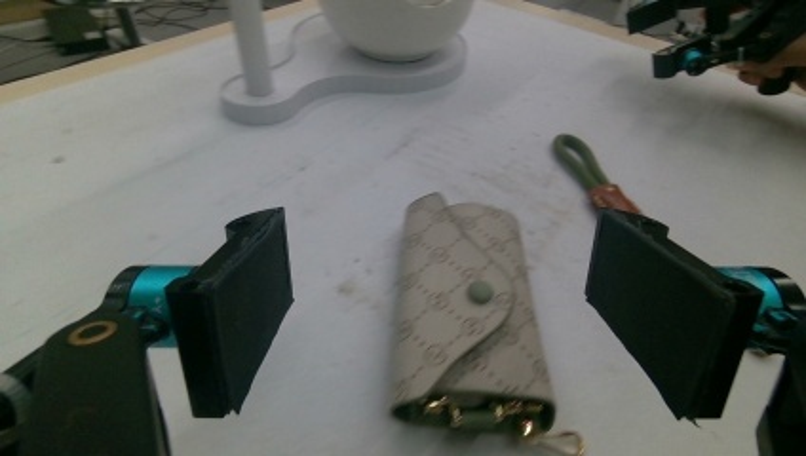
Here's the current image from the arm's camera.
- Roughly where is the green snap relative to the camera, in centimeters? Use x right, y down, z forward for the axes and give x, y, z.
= (3.1, 2.5, 16.9)
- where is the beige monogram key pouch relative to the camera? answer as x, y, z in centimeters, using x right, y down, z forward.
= (2.5, 5.4, 15.2)
